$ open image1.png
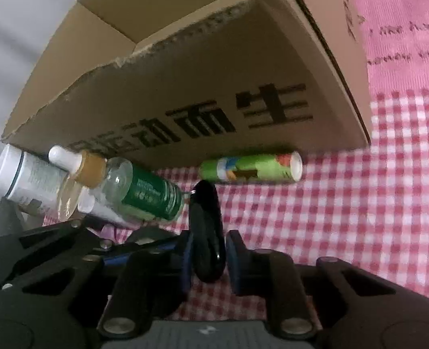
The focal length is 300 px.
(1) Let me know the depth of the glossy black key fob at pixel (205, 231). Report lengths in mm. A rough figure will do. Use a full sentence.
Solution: The glossy black key fob at pixel (205, 231) has a depth from the camera of 131mm.
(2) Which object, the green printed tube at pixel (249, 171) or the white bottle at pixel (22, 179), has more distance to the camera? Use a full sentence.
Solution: Ranking the green printed tube at pixel (249, 171) and the white bottle at pixel (22, 179) by depth, the farther comes out as the white bottle.
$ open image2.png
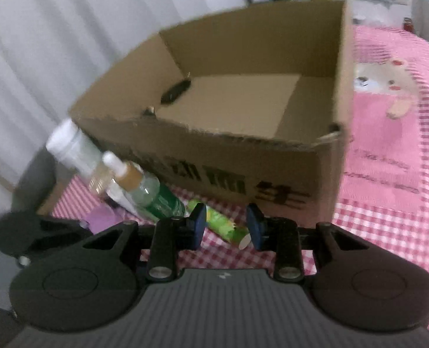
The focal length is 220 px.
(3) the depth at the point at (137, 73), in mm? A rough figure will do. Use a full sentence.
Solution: In camera coordinates, the point at (137, 73) has a depth of 270mm.
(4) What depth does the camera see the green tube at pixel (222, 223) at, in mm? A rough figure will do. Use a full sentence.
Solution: The distance from the camera to the green tube at pixel (222, 223) is 169mm.
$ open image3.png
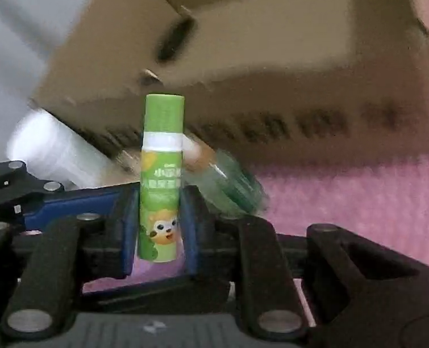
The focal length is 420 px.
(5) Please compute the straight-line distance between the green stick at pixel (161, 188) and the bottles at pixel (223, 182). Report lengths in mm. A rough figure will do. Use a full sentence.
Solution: The Euclidean distance from the green stick at pixel (161, 188) to the bottles at pixel (223, 182) measures 151mm.
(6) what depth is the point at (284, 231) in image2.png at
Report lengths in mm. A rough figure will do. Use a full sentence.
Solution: By my estimate, the point at (284, 231) in image2.png is 83mm from the camera.
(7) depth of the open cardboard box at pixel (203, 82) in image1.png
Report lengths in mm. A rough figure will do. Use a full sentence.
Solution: The camera depth at the open cardboard box at pixel (203, 82) in image1.png is 105mm.
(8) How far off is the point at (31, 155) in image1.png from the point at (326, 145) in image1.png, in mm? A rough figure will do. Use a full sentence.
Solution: A straight line from the point at (326, 145) in image1.png to the point at (31, 155) in image1.png would be 251mm long.
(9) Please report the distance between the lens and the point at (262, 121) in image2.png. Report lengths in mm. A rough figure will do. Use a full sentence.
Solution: Relative to the camera, the point at (262, 121) in image2.png sits at a depth of 229mm.
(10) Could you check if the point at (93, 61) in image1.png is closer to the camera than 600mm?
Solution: yep
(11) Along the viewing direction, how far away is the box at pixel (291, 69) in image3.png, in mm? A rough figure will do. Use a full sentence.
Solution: The box at pixel (291, 69) in image3.png appears at a camera distance of 192mm.
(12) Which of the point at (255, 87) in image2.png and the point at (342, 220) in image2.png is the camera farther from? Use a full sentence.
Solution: Out of the point at (255, 87) in image2.png and the point at (342, 220) in image2.png, the one further from the camera is the point at (255, 87) in image2.png.
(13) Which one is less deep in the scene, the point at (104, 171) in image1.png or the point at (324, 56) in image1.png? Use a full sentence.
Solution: The point at (104, 171) in image1.png and the point at (324, 56) in image1.png differ in depth, and the closer of them is the point at (324, 56) in image1.png.
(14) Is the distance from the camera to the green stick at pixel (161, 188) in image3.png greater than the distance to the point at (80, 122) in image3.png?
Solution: nope
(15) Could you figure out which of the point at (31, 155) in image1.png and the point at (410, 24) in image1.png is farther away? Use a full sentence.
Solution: When the point at (31, 155) in image1.png and the point at (410, 24) in image1.png are compared by camera distance, the farther is the point at (31, 155) in image1.png.
